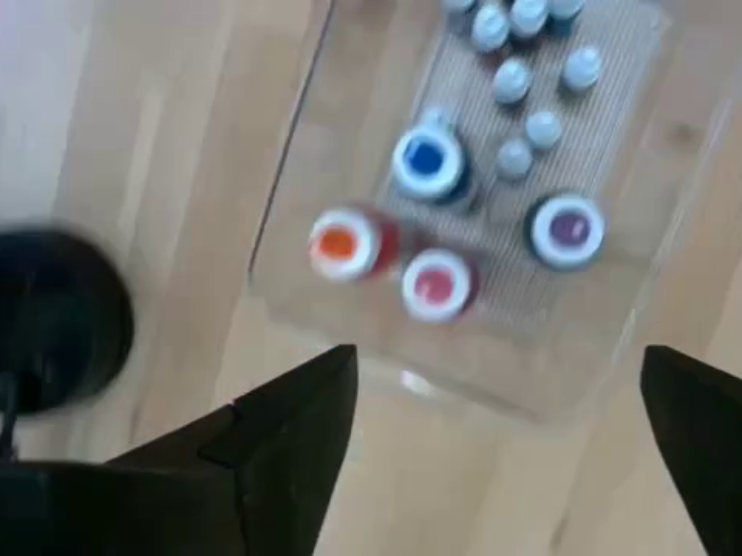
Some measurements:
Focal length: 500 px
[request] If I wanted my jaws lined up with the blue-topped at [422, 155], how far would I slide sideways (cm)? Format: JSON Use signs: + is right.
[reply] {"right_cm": -1.8}
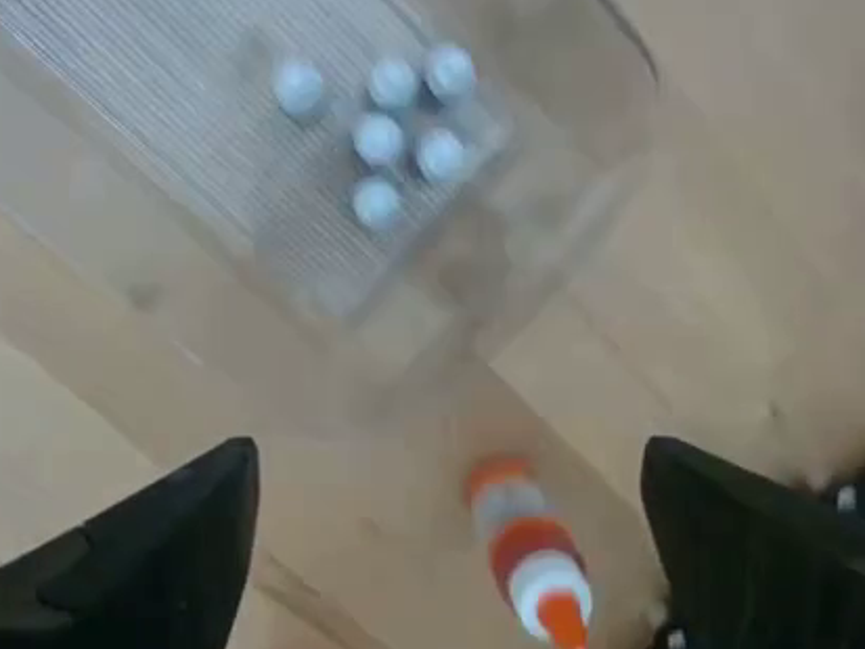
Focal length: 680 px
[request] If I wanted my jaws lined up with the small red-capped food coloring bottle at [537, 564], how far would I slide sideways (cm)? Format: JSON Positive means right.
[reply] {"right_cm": 3.7}
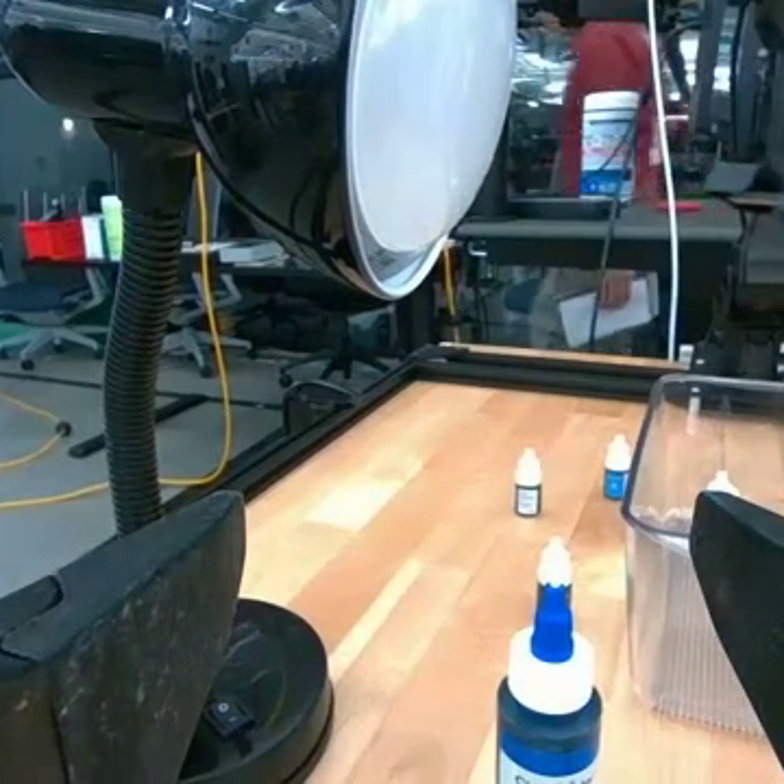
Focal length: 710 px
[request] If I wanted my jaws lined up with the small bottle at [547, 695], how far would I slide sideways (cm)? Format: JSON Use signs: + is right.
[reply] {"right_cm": 3.1}
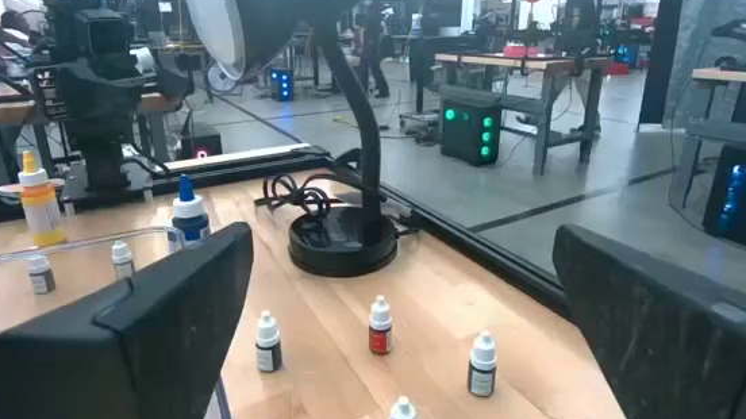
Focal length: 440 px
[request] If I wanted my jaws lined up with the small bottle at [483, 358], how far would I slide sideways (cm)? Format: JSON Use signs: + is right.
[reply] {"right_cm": 7.7}
